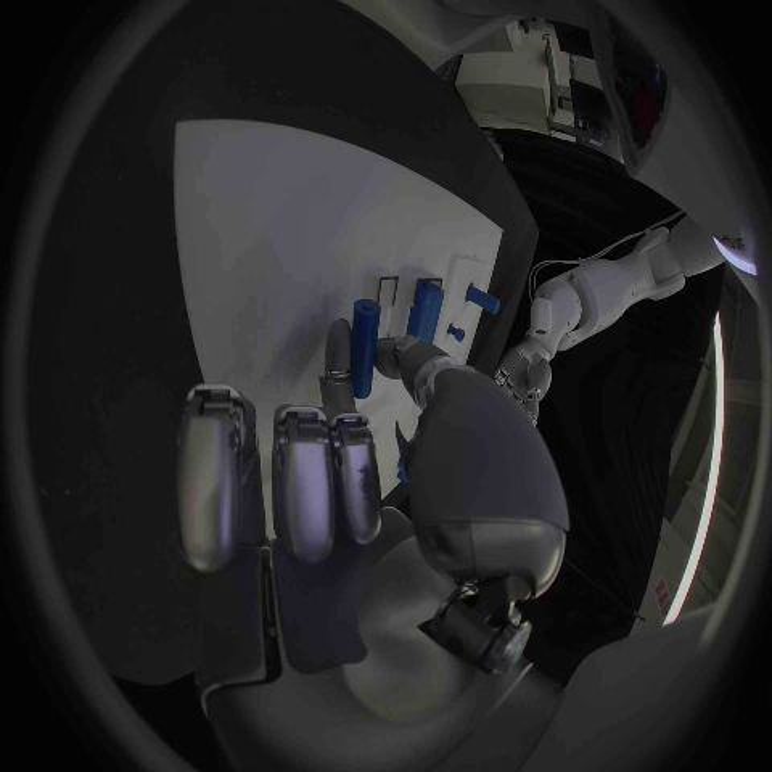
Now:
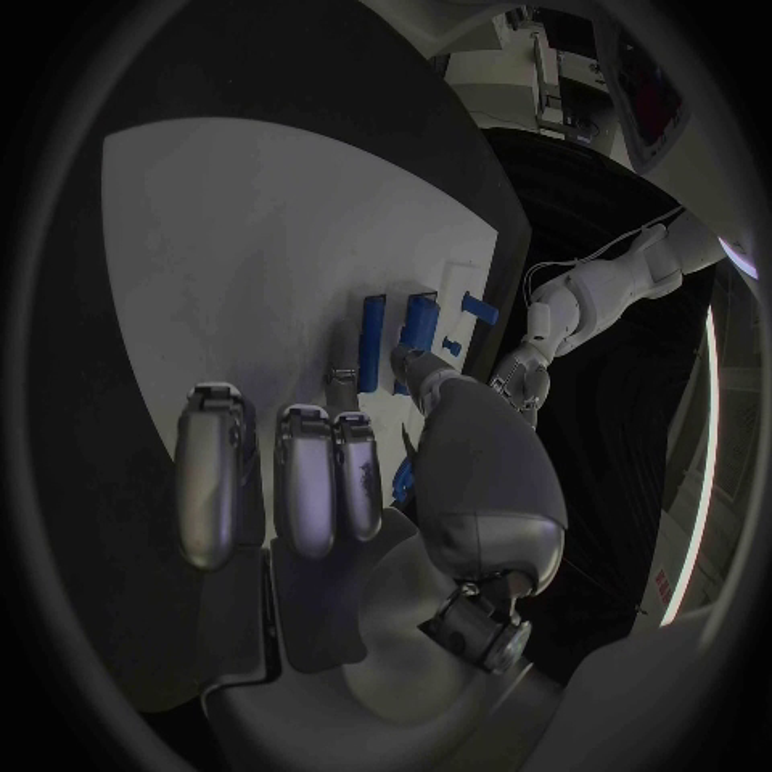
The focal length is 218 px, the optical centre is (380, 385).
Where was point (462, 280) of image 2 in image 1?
[467, 272]
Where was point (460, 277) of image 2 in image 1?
[465, 269]
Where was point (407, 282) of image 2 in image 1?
[417, 268]
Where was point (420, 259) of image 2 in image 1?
[428, 250]
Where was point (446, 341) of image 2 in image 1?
[451, 328]
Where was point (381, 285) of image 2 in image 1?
[395, 269]
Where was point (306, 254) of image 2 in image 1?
[332, 239]
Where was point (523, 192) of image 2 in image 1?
[532, 192]
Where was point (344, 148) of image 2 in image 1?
[365, 152]
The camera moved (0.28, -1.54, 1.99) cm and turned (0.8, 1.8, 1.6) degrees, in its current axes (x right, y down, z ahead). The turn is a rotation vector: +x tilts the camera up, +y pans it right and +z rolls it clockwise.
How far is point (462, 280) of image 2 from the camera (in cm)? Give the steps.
In image 1: (467, 272)
Lens distortion: too large to triangulate
Estimated depth ~ 22.3 cm
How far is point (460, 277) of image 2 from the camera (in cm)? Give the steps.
In image 1: (465, 269)
Lens distortion: too large to triangulate
Estimated depth ~ 21.7 cm
